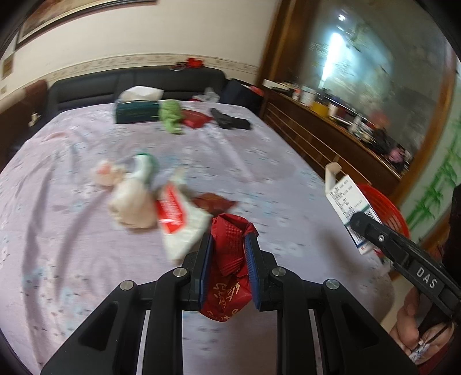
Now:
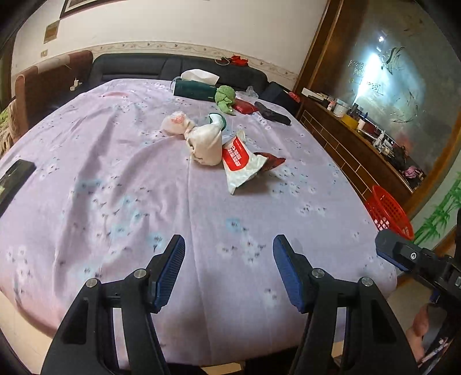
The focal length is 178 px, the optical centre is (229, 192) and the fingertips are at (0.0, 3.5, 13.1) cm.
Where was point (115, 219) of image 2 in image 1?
[63, 317]
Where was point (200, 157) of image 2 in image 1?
[130, 223]
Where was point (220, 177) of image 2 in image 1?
[159, 241]
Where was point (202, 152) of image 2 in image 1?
[129, 217]
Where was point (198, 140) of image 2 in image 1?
[120, 204]
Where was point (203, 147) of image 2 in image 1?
[127, 212]
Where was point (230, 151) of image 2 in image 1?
[164, 204]
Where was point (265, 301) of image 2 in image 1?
out of view
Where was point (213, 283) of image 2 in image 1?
out of view
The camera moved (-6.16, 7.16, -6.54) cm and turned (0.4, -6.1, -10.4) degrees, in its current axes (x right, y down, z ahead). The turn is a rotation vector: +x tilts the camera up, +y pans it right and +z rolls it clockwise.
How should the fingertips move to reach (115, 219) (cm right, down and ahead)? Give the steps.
Match in image 1: (63, 317)
Lens distortion: too large to triangulate
Depth by eye: about 17.0 cm
Right of the camera: about -13.1 cm
Down from the camera: about 3.1 cm
Offset = (right, down, depth) - fingertips = (-13.1, 3.1, 17.0) - (0.0, 3.5, 13.1) = (-13.1, -0.4, 3.9) cm
Between the fingers? no
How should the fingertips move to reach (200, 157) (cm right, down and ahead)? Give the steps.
Match in image 1: (130, 223)
Lens distortion: too large to triangulate
Depth by eye: about 26.9 cm
Right of the camera = (x - centre x) * depth / focal length = (200 - 229) * 26.9 / 178 = -4.4 cm
Down from the camera = (y - centre y) * depth / focal length = (157 - 192) * 26.9 / 178 = -5.3 cm
Offset = (right, down, depth) - fingertips = (-4.4, -5.3, 26.9) - (0.0, 3.5, 13.1) = (-4.4, -8.8, 13.8) cm
Between the fingers? no
